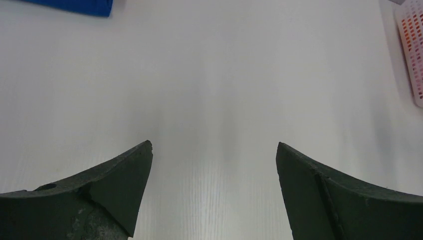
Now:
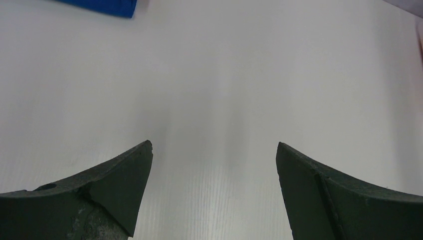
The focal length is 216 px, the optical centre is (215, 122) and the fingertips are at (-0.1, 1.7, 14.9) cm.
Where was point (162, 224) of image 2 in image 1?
[154, 223]
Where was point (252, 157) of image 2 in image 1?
[244, 156]
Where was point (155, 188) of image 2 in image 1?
[148, 187]
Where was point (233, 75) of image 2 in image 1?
[220, 74]
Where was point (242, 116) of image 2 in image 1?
[232, 116]
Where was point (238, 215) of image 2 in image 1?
[231, 210]
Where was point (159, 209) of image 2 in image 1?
[151, 208]
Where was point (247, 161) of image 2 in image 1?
[239, 160]
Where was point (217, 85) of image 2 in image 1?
[205, 85]
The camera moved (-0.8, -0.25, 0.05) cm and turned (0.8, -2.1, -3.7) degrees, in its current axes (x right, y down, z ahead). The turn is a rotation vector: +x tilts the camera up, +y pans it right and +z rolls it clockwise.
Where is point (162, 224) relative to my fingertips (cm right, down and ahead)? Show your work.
In image 1: (154, 223)
Lens distortion: small
Corrected for the turn = (154, 223) rotated by (-0.8, 2.1, 3.7) degrees = (156, 222)
Parallax in x = 156 - 162 = -6 px, too small to triangulate
Depth by eye ~ 27.0 cm
Right of the camera ~ -6.7 cm
Down from the camera ~ 12.9 cm
Offset = (right, down, depth) - fingertips = (-6.7, 12.9, 27.0) - (-0.1, 1.7, 14.9) = (-6.6, 11.2, 12.1) cm
Between the fingers? no
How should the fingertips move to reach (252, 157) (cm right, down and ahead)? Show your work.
In image 1: (244, 156)
Lens distortion: small
Corrected for the turn = (244, 156) rotated by (-0.8, 2.1, 3.7) degrees = (250, 161)
Parallax in y = 161 - 157 = 4 px, too small to triangulate
Depth by eye ~ 33.0 cm
Right of the camera = (x - centre x) * depth / focal length = (252 - 215) * 33.0 / 216 = 5.7 cm
Down from the camera = (y - centre y) * depth / focal length = (157 - 122) * 33.0 / 216 = 5.3 cm
Offset = (right, down, depth) - fingertips = (5.7, 5.3, 33.0) - (-0.1, 1.7, 14.9) = (5.8, 3.6, 18.1) cm
Between the fingers? no
